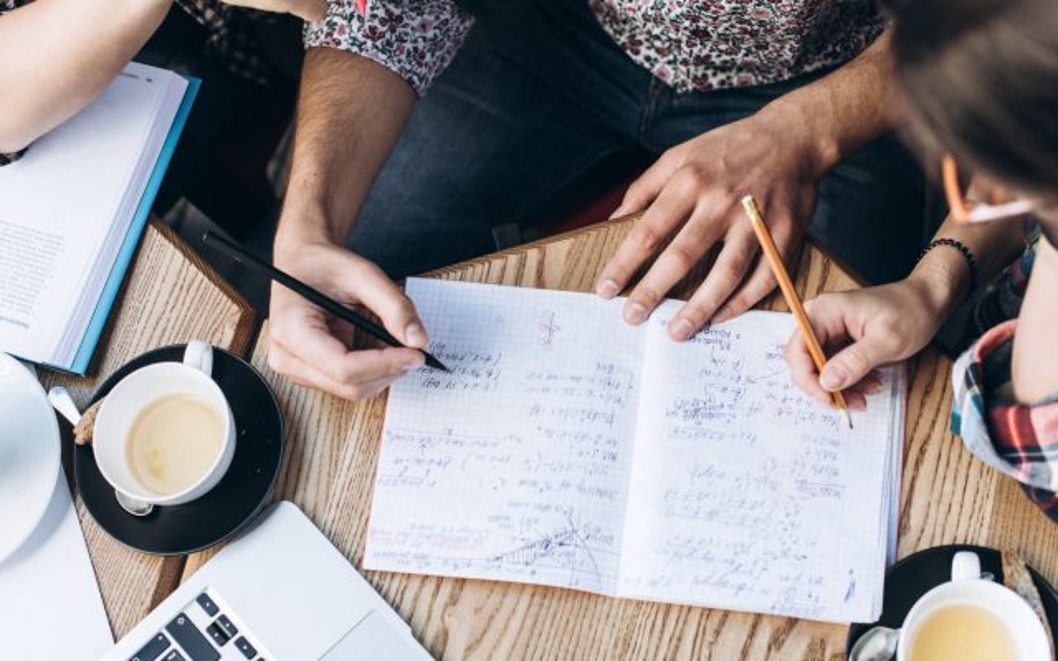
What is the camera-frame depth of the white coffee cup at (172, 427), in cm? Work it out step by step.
Opposite edges: (140, 367), (184, 504)
True span across the line of sight ≈ 12.5 cm
Span in the image = √((184 - 140)² + (504 - 367)²) = 144 px
Focal length ≈ 920 px
Distance from the camera = focal length × true span / span in the image = 920 × 12.5 / 144 = 79.9 cm
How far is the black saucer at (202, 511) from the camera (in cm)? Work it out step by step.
Opposite edges: (72, 449), (282, 449)
True span across the line of sight ≈ 18.7 cm
Span in the image = 282 - 72 = 210 px
Distance from the camera = focal length × true span / span in the image = 920 × 18.7 / 210 = 81.9 cm
